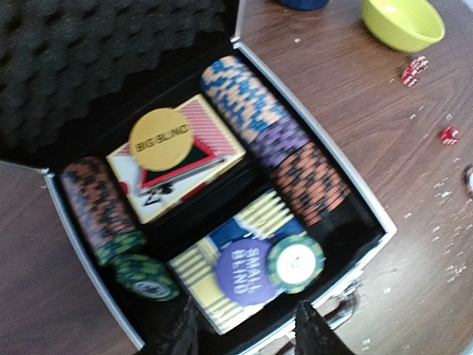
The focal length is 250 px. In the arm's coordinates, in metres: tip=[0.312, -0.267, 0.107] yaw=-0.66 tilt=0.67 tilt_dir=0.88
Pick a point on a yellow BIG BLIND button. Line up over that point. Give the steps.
Yellow BIG BLIND button: pixel (161, 140)
Where the gripper would land: (242, 288)
Offset right in the image ≈ -0.059 m
Offset up in the image ≈ 0.100 m
Image right, in the arm's axes = (cos(yaw), sin(yaw)) = (cos(-0.66), sin(-0.66)) = (0.790, -0.613)
Image up, in the arm's axes = (-sin(yaw), cos(yaw)) = (0.613, 0.790)
Move = offset right × image right + offset up × image up = -0.059 × (0.790, -0.613) + 0.100 × (0.613, 0.790) = (0.015, 0.115) m
New position = tip + move = (0.312, -0.267) + (0.015, 0.115) = (0.327, -0.152) m
Distance to move = √(0.015² + 0.115²) = 0.116 m
Lined up before moving (within 0.02 m)? 0.116 ≥ 0.02, so no
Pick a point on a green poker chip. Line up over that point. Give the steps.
Green poker chip: pixel (296, 259)
Where the gripper would land: (242, 288)
Offset right in the image ≈ 0.037 m
Offset up in the image ≈ 0.019 m
Image right, in the arm's axes = (cos(yaw), sin(yaw)) = (cos(-0.66), sin(-0.66)) = (0.790, -0.613)
Image up, in the arm's axes = (-sin(yaw), cos(yaw)) = (0.613, 0.790)
Move = offset right × image right + offset up × image up = 0.037 × (0.790, -0.613) + 0.019 × (0.613, 0.790) = (0.041, -0.008) m
New position = tip + move = (0.312, -0.267) + (0.041, -0.008) = (0.353, -0.275) m
Distance to move = √(0.041² + (-0.008)²) = 0.042 m
Lined up before moving (within 0.02 m)? 0.042 ≥ 0.02, so no
